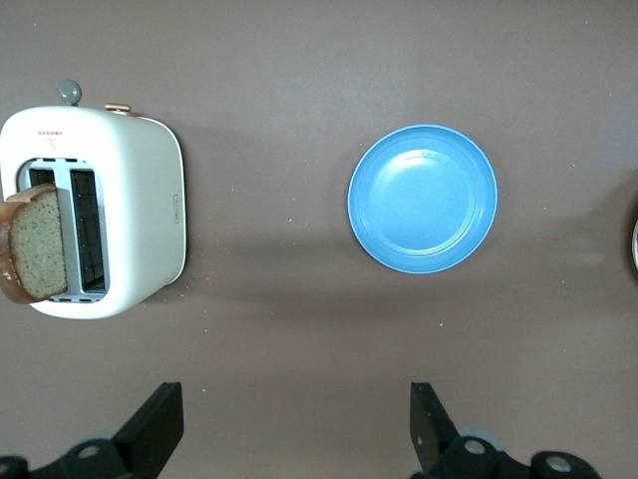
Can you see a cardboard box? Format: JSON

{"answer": false}

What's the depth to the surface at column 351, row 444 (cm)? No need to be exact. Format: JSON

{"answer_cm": 62}

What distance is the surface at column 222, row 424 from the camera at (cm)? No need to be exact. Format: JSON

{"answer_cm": 62}

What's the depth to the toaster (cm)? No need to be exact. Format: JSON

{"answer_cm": 40}

